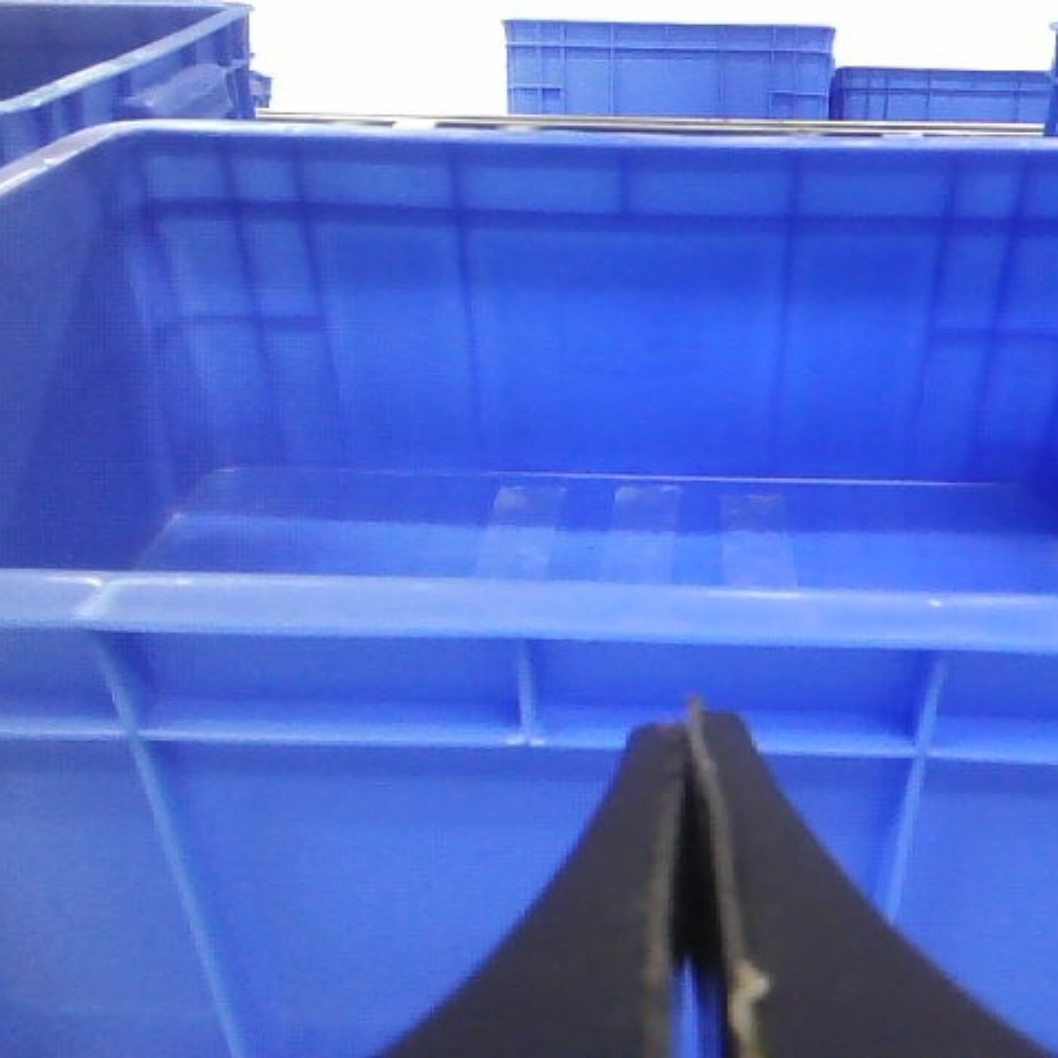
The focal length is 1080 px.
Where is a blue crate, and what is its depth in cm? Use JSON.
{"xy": [569, 67], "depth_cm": 141.5}
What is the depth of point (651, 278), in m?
0.463
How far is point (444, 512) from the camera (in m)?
0.491
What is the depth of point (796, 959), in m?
0.071
